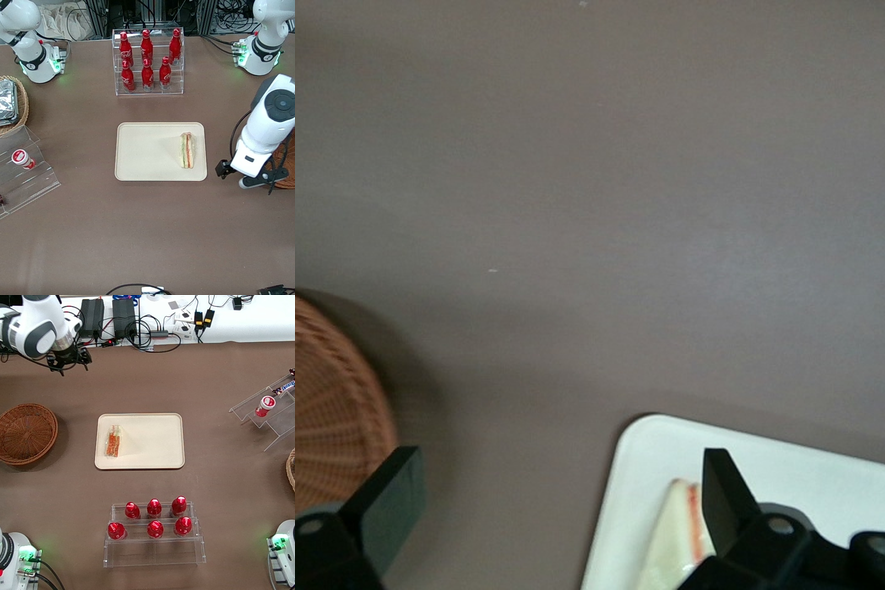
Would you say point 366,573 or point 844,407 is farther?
point 844,407

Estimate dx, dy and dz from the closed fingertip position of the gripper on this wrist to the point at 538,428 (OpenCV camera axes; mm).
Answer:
(-37, 61, 248)

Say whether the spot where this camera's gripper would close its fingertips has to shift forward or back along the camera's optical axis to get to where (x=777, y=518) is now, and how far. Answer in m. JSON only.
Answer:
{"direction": "back", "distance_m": 0.058}

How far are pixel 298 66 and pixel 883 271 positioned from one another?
522 mm

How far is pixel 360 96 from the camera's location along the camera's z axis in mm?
398

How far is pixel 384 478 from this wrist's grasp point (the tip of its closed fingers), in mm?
59

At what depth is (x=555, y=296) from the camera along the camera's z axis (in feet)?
1.33

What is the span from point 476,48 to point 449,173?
0.10m

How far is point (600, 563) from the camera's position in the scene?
41.3cm

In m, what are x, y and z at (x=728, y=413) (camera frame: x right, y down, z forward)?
(0.121, 0.104, 0.412)

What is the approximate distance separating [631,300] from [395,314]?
20.0 centimetres

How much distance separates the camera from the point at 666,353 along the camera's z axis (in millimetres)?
410

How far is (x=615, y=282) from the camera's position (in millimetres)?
406

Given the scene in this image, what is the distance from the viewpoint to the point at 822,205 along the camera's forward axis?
0.41m

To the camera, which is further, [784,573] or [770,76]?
[770,76]

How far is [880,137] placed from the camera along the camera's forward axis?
0.40 meters

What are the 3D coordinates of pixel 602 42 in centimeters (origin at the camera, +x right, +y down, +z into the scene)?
(1.1, -21.0, 39.7)

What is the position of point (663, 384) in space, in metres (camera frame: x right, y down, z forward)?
(0.063, 0.077, 0.411)

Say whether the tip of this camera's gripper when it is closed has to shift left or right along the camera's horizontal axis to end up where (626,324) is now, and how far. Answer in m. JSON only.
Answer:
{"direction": "right", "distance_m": 0.039}

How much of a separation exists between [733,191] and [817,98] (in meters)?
0.11

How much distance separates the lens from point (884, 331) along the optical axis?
16.18 inches

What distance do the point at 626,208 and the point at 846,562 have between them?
33.4 cm

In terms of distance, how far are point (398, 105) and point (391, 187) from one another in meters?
0.07

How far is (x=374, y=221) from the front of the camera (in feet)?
1.32
